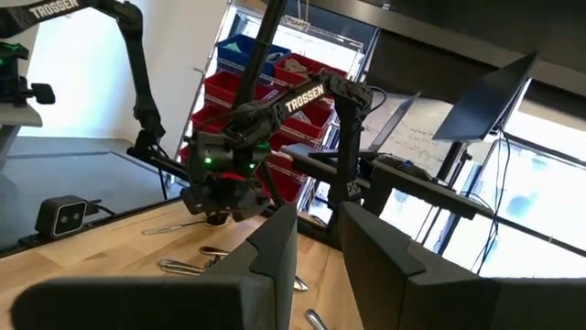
Please report the distance between the lens and pixel 427,191. Round it. Reply in plain English. Its depth is about 1.1 m.
What's the range from the camera to pixel 382,186? Round it. Reply in plain English. Roughly 1.1 m.
checking depth order, pixel 450,293 or pixel 81,27 nearer the camera? Reply in plain English. Pixel 450,293, by the look of it.
Depth to pixel 90,138, please. Round it. Reply in plain English. Pixel 90,138 sits about 3.0 m away.
